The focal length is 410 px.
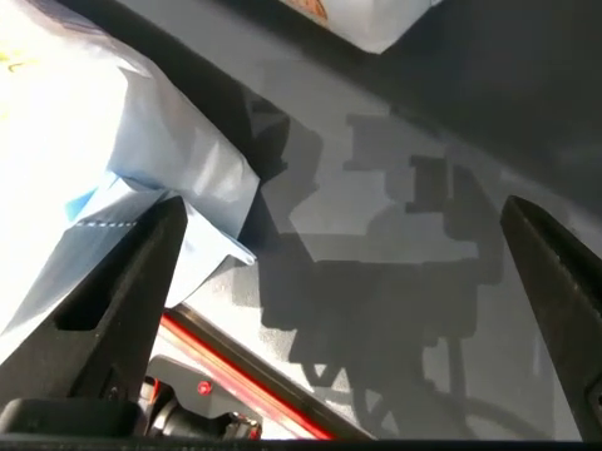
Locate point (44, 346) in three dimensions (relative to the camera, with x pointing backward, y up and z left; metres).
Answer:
(-0.071, -0.021, 0.044)

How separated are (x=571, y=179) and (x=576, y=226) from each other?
0.020 m

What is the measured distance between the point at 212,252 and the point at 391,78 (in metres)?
0.111

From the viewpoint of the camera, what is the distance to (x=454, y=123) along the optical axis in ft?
0.590

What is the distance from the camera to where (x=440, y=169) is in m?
0.178

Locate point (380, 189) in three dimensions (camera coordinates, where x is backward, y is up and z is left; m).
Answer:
(-0.180, 0.016, -0.035)

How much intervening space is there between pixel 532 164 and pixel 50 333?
0.182m

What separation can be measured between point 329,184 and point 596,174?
11.4 centimetres

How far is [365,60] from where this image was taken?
18.8 cm

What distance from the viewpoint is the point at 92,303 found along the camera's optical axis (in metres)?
0.084

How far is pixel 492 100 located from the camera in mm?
180

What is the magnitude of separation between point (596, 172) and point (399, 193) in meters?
0.084

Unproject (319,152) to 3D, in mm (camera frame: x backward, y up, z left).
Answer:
(-187, 33, -8)

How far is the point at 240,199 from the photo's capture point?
0.567 ft

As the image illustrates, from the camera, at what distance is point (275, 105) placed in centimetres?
19.2

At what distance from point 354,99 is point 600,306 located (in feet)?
0.442

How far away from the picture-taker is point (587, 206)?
17.0 cm

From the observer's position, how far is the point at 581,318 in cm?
8.3
